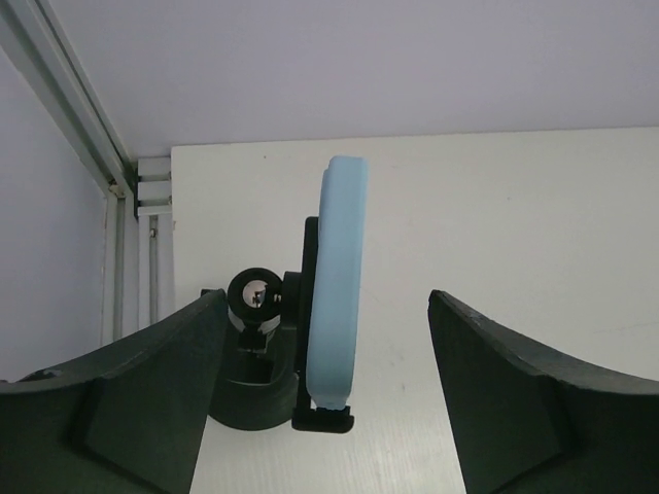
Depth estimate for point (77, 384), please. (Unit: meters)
0.066 m

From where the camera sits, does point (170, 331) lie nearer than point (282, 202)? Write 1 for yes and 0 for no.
1

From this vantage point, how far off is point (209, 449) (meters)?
0.322 m

